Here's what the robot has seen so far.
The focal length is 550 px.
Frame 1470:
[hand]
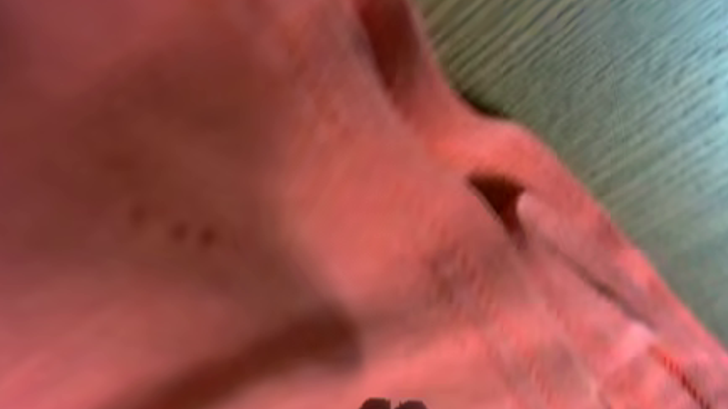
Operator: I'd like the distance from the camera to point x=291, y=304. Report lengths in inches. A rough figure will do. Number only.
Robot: 5
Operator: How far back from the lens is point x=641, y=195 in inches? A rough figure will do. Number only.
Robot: 4
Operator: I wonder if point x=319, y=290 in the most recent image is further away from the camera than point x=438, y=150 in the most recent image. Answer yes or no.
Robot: yes
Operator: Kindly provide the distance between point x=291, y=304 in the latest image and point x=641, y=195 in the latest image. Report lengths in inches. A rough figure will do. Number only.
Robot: 3
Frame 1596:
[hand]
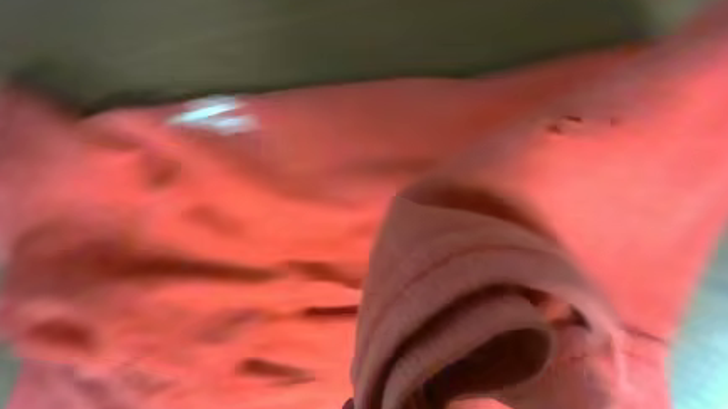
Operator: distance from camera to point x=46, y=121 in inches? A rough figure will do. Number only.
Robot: 15
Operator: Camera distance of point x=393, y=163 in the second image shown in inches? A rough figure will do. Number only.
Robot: 12
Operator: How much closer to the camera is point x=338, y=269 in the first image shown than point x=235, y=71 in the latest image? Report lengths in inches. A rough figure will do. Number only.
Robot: 8
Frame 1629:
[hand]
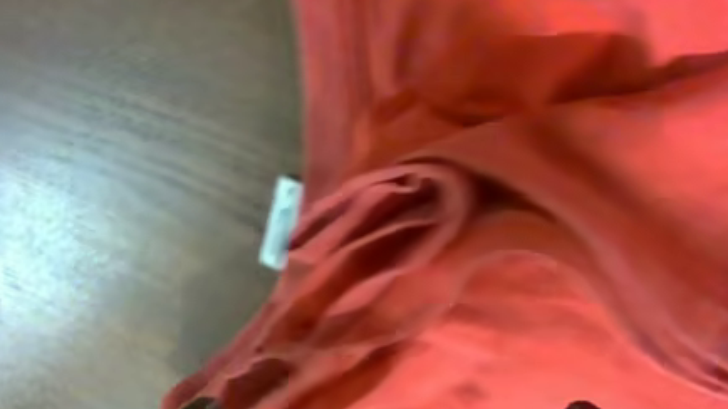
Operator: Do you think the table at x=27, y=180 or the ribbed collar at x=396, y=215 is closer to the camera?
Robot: ribbed collar
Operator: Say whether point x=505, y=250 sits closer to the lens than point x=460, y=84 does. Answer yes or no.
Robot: yes
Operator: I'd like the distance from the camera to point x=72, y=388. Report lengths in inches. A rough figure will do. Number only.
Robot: 10
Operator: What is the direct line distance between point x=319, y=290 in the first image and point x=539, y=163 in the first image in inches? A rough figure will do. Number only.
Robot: 2
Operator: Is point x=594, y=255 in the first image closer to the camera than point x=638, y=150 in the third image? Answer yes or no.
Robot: yes
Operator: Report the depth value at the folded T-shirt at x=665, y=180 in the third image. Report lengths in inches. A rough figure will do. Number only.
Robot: 6
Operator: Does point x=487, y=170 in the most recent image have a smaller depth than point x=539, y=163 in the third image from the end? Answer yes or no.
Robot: no
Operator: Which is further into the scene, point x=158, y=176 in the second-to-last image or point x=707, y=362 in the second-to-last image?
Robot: point x=158, y=176 in the second-to-last image
